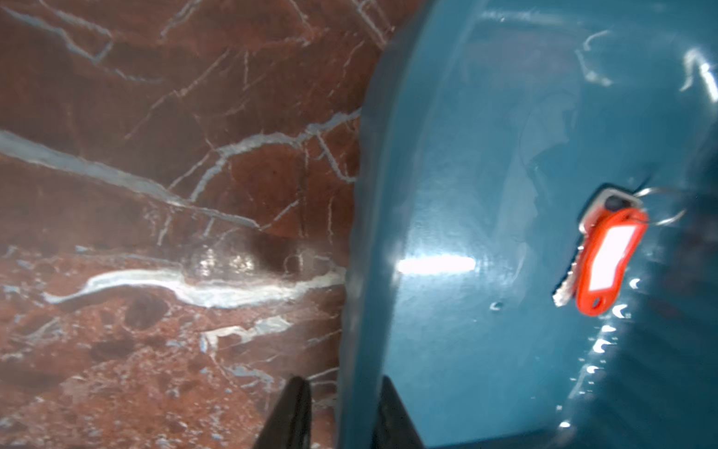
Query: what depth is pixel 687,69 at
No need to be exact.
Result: Close to 120 millimeters.
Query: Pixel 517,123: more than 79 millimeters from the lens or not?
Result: yes
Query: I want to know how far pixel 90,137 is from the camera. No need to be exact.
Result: 87 millimeters, roughly.
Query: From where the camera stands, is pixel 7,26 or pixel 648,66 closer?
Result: Going with pixel 7,26.
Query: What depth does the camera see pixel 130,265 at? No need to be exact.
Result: About 104 millimeters from the camera.
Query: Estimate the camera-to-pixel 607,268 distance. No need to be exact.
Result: I'd estimate 146 millimeters.
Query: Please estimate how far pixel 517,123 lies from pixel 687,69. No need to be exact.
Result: I'd say 66 millimeters.
